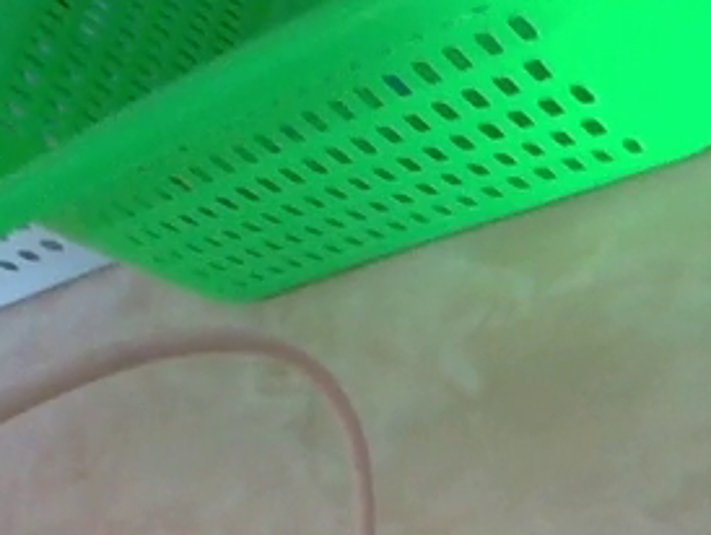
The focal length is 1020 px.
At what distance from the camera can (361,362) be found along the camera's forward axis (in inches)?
10.94

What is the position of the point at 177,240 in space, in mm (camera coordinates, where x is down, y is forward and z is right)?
(-7, 275, -48)

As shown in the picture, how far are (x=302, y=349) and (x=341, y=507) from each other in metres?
0.058

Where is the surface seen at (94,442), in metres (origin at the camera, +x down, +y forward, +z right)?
(0.059, 0.340, -0.088)

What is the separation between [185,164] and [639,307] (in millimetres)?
109

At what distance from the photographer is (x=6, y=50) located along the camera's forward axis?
331 millimetres

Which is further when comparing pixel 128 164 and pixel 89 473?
pixel 89 473

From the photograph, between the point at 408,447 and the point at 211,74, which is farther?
the point at 408,447

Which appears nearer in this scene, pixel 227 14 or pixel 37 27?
pixel 37 27

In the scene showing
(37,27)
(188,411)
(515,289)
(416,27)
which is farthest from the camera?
(37,27)

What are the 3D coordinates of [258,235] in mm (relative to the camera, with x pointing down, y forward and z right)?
(-8, 271, -26)

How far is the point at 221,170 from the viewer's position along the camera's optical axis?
0.242m

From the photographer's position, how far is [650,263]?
9.25 inches

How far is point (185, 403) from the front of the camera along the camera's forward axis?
0.320 meters

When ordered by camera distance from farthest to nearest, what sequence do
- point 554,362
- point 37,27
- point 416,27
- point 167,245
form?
1. point 37,27
2. point 167,245
3. point 554,362
4. point 416,27

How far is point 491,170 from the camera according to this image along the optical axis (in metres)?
0.240

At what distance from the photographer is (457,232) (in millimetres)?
283

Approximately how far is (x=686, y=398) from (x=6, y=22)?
0.247m

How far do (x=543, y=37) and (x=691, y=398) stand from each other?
0.078 meters

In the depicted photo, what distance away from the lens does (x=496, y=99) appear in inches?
8.48

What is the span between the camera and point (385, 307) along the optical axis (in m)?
0.284

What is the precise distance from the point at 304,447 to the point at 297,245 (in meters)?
0.054

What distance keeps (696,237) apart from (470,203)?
5.6cm
